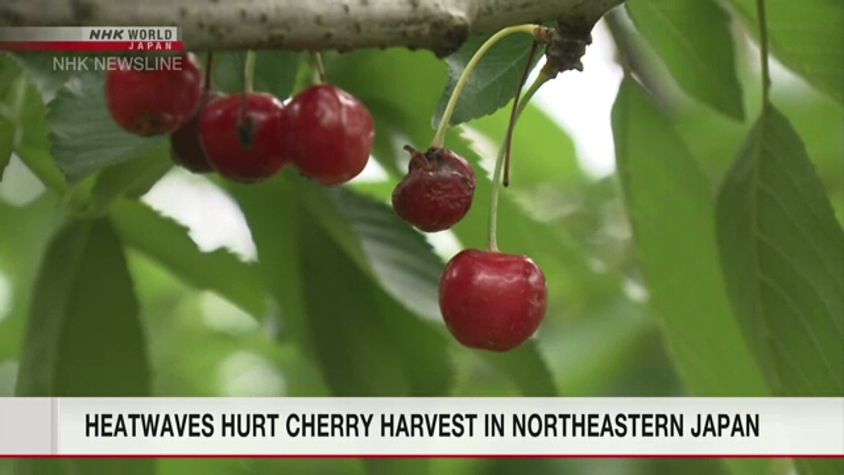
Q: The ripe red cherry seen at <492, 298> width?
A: 2.2 cm
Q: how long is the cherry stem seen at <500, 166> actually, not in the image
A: 3.8 cm
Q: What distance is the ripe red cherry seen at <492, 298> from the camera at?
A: 36.4 cm
